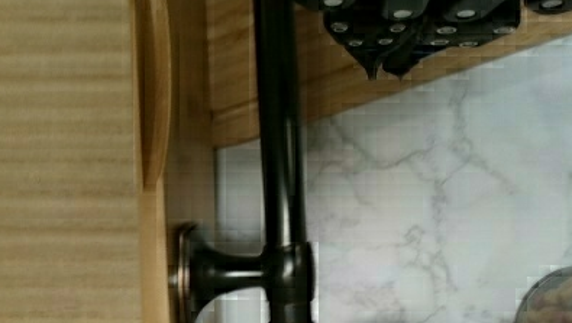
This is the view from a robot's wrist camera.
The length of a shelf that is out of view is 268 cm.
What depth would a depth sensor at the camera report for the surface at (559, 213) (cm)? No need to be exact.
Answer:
29
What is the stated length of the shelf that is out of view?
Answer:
The shelf is stated to be 268 cm long.
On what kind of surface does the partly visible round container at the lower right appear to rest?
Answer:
A white marble-patterned surface
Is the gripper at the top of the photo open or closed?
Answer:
Closed or nearly closed
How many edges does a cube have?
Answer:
Twelve edges
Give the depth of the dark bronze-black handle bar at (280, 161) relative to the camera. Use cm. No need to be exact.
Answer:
23
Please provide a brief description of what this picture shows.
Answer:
The picture shows a dark metal handle bar mounted on a wooden panel, with black gripper fingers above a white marble-patterned surface and part of a round container at the lower right.
